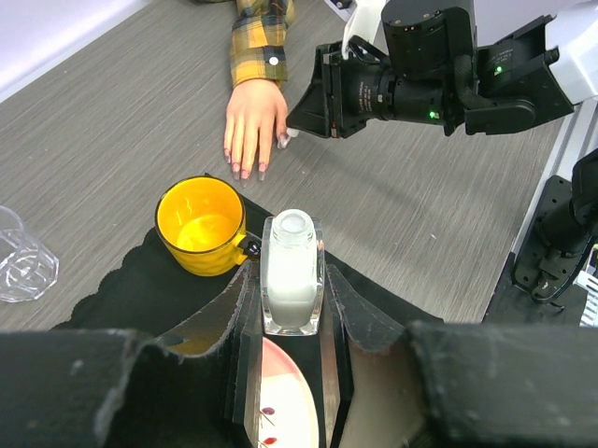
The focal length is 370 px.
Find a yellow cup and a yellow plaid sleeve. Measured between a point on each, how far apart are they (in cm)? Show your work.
Yellow cup: pixel (200, 212), depth ≈ 43.2 cm
Yellow plaid sleeve: pixel (258, 58), depth ≈ 53.1 cm
Gap across the image ≈ 23.5 cm
Depth gap = 53.1 - 43.2 = 9.9 cm
Total distance = sqrt(gap across the image^2 + depth gap^2) = sqrt(23.5^2 + 9.9^2) = 25.5 cm
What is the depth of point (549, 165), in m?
0.55
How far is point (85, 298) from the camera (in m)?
0.40
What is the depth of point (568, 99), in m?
0.29
